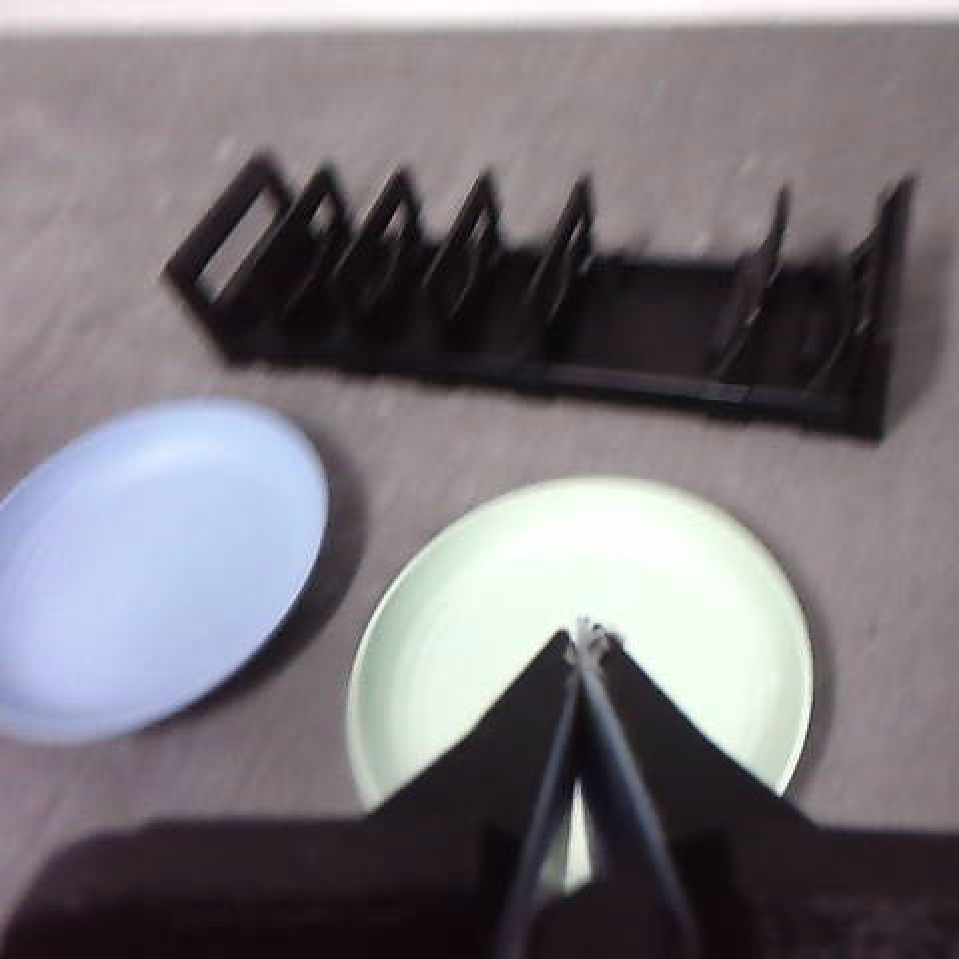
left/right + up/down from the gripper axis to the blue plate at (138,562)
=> left 241 millimetres, down 146 millimetres
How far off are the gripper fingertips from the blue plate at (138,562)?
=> approximately 427 millimetres
